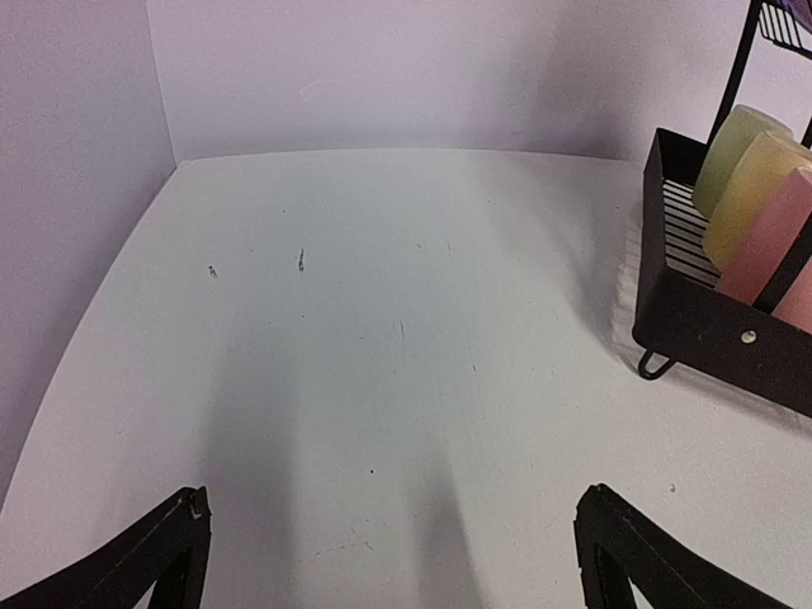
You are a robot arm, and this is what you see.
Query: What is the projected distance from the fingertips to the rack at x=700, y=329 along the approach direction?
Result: Around 9.6 centimeters
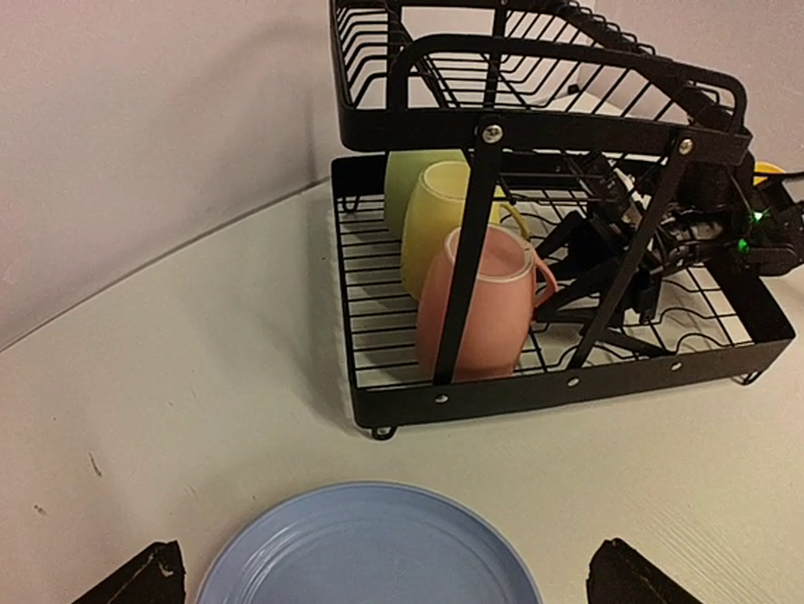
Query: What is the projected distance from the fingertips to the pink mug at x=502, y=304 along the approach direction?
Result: Around 20.5 centimeters
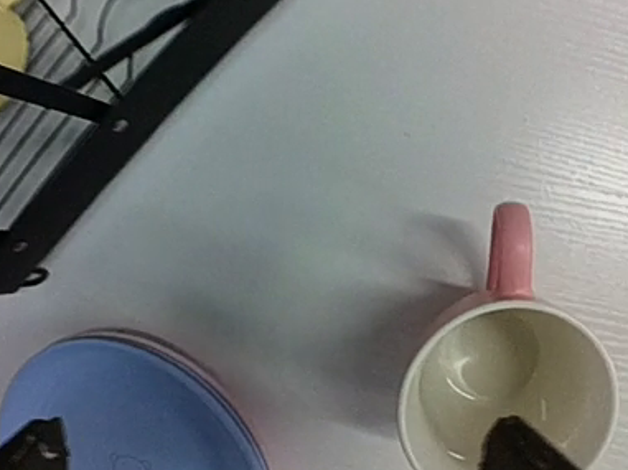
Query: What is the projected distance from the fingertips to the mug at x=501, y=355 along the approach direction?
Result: Around 13.4 centimeters
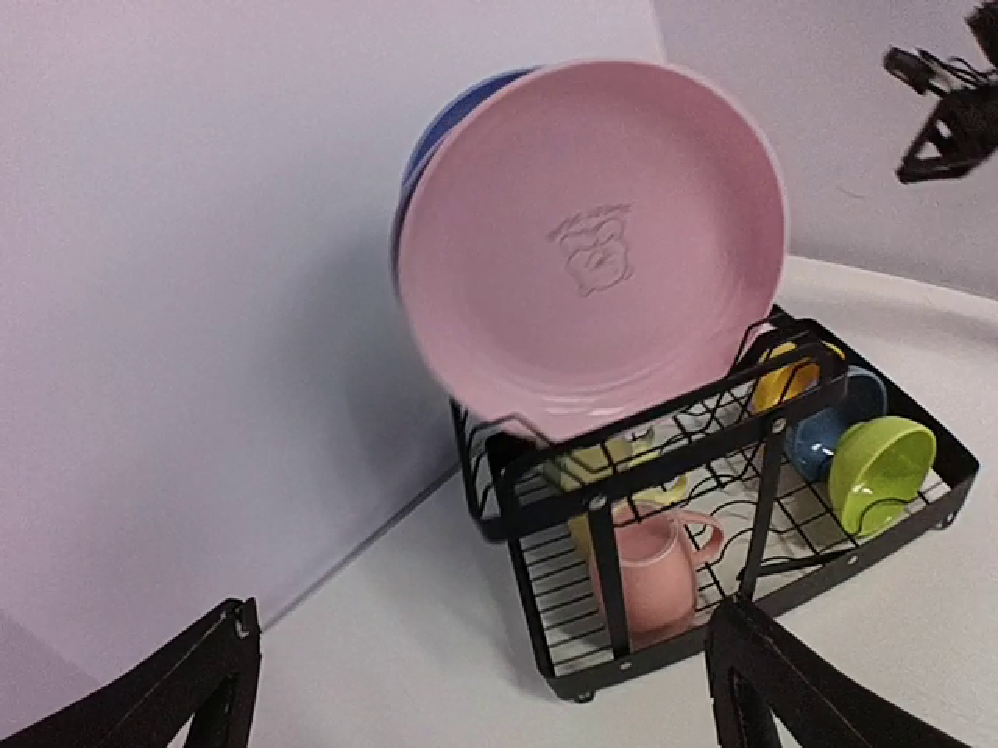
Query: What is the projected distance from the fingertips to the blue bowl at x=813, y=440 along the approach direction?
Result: Around 28.6 centimeters
